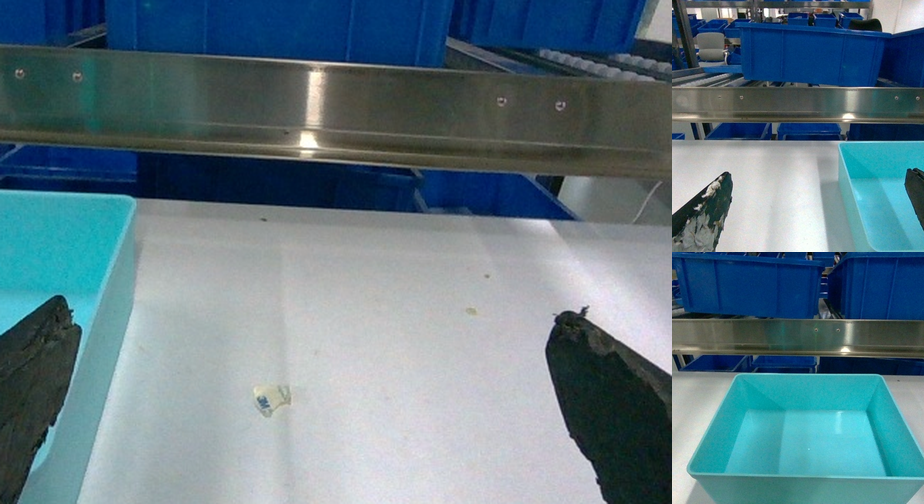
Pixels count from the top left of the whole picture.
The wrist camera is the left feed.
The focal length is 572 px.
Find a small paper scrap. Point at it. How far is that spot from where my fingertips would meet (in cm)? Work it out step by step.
Where the fingertips would meet: pixel (314, 316), depth ~ 10.1 cm
Small paper scrap: pixel (273, 401), depth ~ 40.5 cm
Forward = object depth - fingertip depth = 40.5 - 10.1 = 30.4 cm
Right of the fingertips ~ -0.1 cm
Down from the fingertips ~ 13.0 cm
Straight-line distance = sqrt(forward**2 + right**2 + down**2) = sqrt(30.4**2 + (-0.1)**2 + 13.0**2) = 33.1 cm
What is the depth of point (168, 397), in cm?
40.2
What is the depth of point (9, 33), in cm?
66.3
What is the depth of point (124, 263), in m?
0.416
